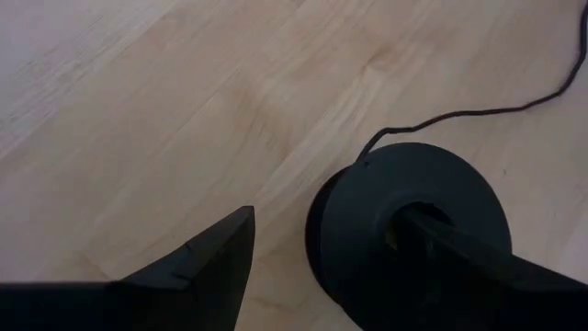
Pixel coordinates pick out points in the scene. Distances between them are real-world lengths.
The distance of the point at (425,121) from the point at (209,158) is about 4.1 in.
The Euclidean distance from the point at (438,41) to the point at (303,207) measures 4.4 in.
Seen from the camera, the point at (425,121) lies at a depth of 5.7 in.
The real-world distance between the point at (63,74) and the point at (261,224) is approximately 4.2 in.
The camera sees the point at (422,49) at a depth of 6.0 in.
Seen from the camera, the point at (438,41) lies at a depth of 6.1 in.
